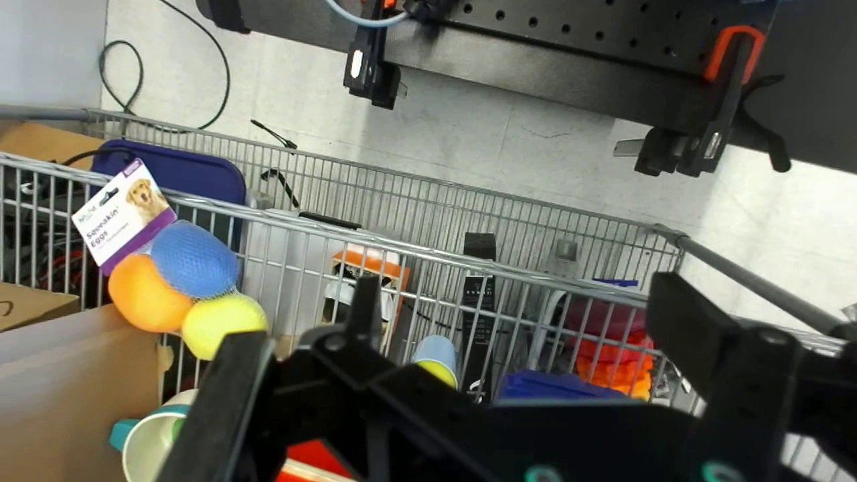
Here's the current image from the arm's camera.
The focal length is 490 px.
Stitching this image onto the right end of a panorama, would the blue egg near [195, 260] sit nearer the stitch line than the far edge? Format: JSON Answer: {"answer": "yes"}
A puck slides from the blue egg near [195, 260] horizontally toward the left border of the image. Will it go over the image's central vertical line? Format: JSON Answer: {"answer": "no"}
